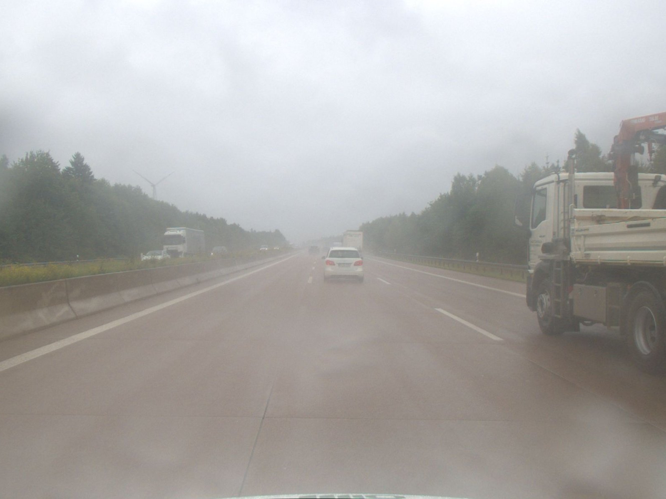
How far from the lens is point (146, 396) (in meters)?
6.73

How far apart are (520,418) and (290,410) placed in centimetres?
210

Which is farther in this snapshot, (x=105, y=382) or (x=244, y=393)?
(x=105, y=382)

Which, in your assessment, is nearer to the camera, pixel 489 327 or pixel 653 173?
pixel 653 173

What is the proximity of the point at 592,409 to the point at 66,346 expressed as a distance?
7.53 m

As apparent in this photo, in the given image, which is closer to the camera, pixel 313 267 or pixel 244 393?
pixel 244 393

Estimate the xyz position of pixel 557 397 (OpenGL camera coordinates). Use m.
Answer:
(2.34, -1.47, -7.08)

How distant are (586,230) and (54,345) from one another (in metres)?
8.63

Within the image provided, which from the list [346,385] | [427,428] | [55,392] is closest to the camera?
[427,428]

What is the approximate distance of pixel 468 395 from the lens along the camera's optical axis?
284 inches

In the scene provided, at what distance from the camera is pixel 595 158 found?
36.9 feet

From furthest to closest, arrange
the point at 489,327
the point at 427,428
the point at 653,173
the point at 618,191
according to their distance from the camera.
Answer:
the point at 489,327 > the point at 618,191 > the point at 653,173 > the point at 427,428

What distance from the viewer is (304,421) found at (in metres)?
5.92

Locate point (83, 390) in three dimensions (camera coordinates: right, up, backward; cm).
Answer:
(-272, -146, -726)

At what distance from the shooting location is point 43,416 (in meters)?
6.00

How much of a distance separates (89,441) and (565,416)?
4208 millimetres

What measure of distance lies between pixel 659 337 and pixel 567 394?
187cm

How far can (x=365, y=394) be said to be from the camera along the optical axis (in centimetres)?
702

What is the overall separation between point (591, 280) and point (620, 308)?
0.73 m

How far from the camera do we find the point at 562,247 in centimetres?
1190

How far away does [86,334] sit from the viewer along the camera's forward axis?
11.4 m

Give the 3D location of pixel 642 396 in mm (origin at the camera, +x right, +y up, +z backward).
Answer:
(3327, -1511, -7308)

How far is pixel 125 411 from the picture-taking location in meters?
6.12
